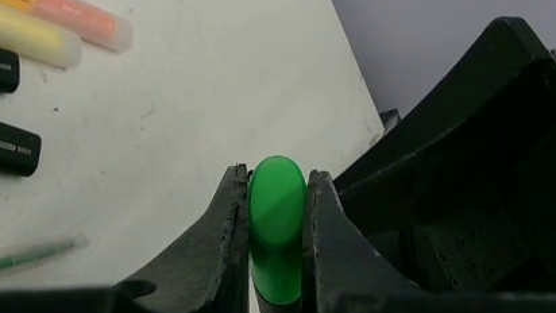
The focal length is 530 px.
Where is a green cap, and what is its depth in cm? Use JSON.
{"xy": [278, 185], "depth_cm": 12.9}
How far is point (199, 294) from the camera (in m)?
0.070
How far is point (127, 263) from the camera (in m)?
0.324
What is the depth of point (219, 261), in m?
0.085
